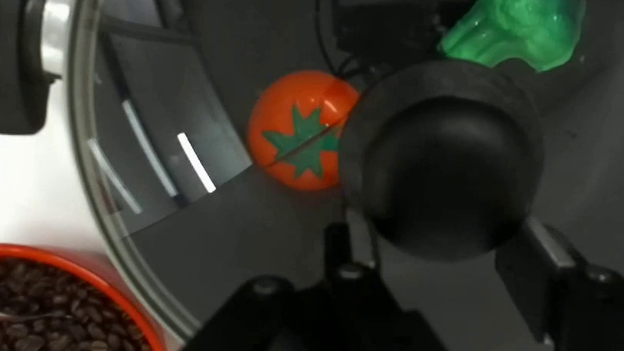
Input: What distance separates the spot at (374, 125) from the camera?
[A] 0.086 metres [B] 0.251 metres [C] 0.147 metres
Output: C
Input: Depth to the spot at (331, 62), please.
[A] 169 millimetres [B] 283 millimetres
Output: B
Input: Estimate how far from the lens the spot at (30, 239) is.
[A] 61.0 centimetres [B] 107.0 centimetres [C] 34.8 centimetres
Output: C
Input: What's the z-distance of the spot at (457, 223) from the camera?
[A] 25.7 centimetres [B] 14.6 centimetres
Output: B
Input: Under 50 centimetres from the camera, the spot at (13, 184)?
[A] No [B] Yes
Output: B
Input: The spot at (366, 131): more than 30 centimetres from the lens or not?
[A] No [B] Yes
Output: A
